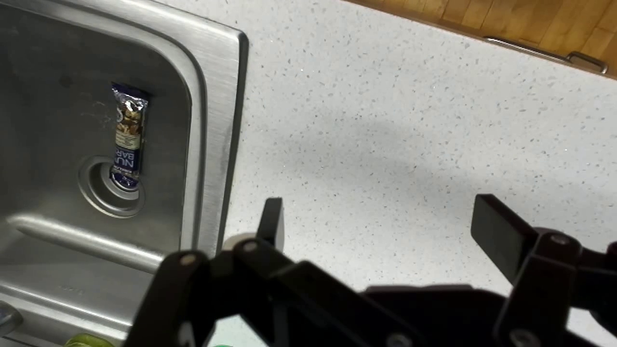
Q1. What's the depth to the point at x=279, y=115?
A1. 12.6 inches

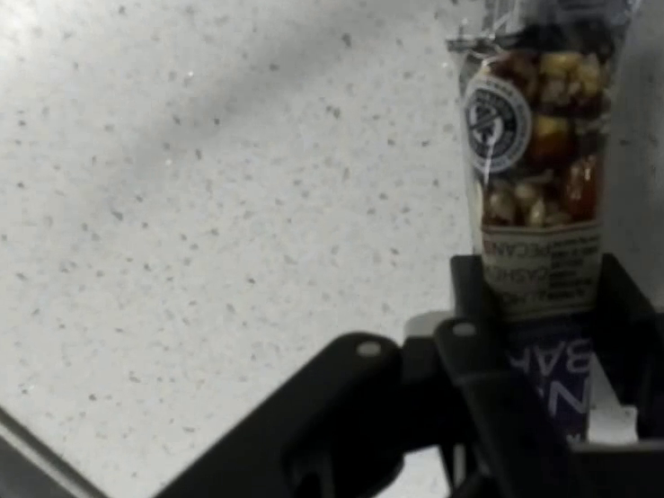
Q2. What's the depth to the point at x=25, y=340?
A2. 10.0 inches

